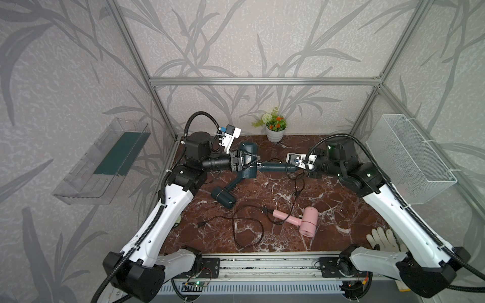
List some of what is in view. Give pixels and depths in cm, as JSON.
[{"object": "horizontal aluminium frame bar", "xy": [366, 81], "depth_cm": 96.6}, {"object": "white pot artificial flowers", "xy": [275, 125], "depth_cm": 107.7}]
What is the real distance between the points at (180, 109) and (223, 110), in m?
0.257
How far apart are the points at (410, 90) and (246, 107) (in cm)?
78.8
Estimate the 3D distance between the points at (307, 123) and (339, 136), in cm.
73.7
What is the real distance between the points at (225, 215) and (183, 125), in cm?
65.4
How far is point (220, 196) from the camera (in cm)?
89.7
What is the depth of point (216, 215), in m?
0.895
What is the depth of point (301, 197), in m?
0.956
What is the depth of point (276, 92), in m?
1.041
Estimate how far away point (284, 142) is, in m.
1.196
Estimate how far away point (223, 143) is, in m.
0.596
